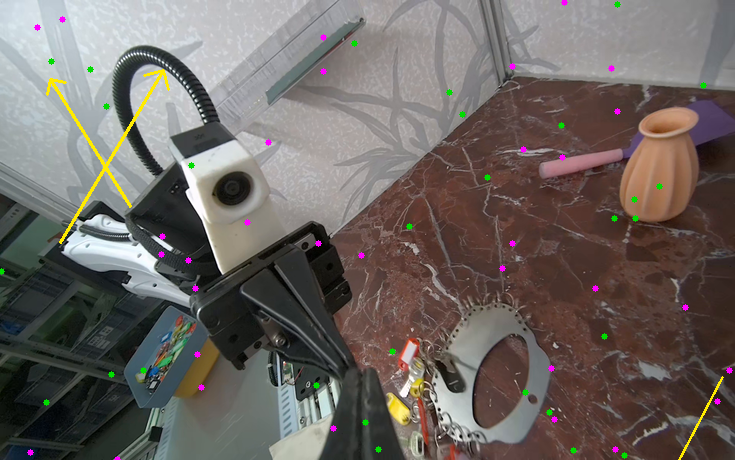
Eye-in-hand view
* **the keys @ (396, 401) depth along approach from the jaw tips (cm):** 17.0
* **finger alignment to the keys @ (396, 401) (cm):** 6.0 right, 28.8 down
